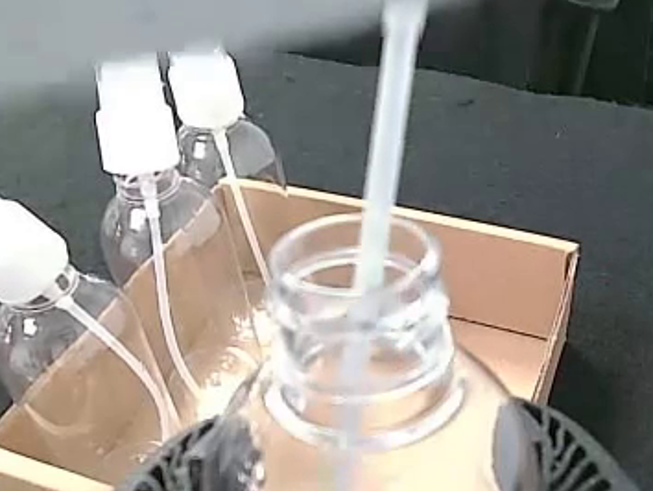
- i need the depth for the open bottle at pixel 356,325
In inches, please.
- 3.8 inches, roughly.
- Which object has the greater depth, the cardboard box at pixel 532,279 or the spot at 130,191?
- I think the cardboard box at pixel 532,279.
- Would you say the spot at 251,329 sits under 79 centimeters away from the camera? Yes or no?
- Yes.
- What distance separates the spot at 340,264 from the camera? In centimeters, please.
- Looks like 9.8 centimeters.
